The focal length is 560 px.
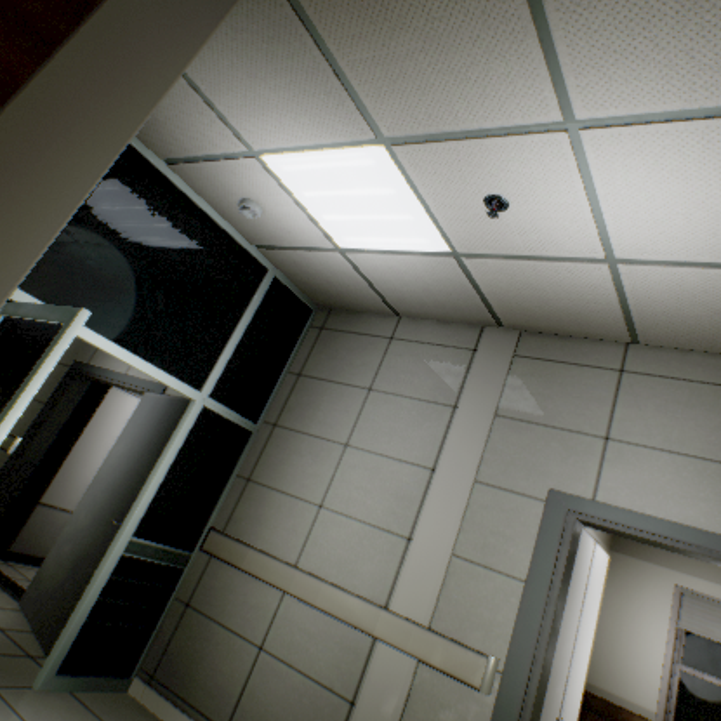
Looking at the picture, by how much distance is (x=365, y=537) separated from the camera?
4.12 metres

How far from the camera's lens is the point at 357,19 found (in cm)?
217

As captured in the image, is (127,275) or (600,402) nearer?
(600,402)

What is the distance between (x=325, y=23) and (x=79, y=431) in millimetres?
6424

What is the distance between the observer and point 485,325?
14.3 ft

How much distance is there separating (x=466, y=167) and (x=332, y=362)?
2.66 meters

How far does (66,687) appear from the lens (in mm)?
4212

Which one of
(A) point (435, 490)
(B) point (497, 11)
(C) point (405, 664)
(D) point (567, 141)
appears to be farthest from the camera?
(A) point (435, 490)

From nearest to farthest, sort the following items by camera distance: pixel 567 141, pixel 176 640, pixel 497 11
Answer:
1. pixel 497 11
2. pixel 567 141
3. pixel 176 640

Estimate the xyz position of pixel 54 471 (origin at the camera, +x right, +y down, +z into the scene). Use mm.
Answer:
(-3517, 1236, 7202)

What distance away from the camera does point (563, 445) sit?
365 centimetres

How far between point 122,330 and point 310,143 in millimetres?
1936

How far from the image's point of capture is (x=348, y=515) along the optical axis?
428cm

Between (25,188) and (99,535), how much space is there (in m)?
4.04

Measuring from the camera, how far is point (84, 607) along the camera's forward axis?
4.20 meters

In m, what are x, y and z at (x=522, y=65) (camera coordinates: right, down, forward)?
(0.64, -1.17, 2.02)

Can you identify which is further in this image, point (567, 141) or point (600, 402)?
point (600, 402)

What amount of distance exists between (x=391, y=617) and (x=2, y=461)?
5.35 meters

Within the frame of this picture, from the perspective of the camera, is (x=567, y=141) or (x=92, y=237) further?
(x=92, y=237)

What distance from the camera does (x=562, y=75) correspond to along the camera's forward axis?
2001 millimetres

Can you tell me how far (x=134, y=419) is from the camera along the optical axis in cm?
587

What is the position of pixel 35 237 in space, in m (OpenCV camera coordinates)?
(-0.90, -0.36, 1.66)

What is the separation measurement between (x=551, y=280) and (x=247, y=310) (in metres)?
2.60
